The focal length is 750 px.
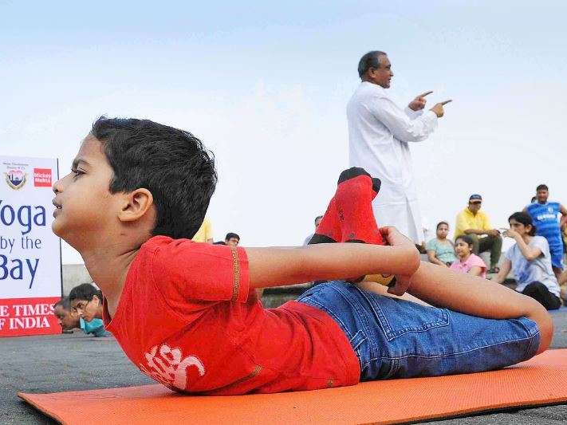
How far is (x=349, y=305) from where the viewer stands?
242 centimetres

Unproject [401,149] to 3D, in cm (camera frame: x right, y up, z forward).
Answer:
(89, 48, 563)

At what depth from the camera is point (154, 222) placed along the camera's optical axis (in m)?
2.14

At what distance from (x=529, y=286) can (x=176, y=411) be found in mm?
7663

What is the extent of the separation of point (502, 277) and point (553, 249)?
1757 millimetres

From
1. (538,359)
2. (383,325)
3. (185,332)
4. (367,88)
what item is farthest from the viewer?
(367,88)

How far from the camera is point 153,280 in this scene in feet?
6.30

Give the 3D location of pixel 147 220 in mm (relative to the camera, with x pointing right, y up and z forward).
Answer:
(-389, -23, 2130)

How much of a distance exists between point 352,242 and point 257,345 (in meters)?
0.50

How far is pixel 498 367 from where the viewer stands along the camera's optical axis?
2.61 m

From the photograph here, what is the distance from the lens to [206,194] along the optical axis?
2.24 m

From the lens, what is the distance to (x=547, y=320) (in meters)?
2.67

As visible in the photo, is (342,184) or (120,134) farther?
(342,184)

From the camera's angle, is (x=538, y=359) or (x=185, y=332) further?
(x=538, y=359)

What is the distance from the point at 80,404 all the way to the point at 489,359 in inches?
53.0

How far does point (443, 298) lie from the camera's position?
2528mm

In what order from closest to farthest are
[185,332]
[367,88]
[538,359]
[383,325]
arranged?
[185,332] < [383,325] < [538,359] < [367,88]

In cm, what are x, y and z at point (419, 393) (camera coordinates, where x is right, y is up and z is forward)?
(38, -51, 208)

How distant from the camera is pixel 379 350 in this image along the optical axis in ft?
7.80

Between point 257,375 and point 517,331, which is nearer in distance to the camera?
point 257,375

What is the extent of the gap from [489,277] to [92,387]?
9.46 metres

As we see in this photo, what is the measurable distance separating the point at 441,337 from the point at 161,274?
1.03 meters

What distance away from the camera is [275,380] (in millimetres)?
2209
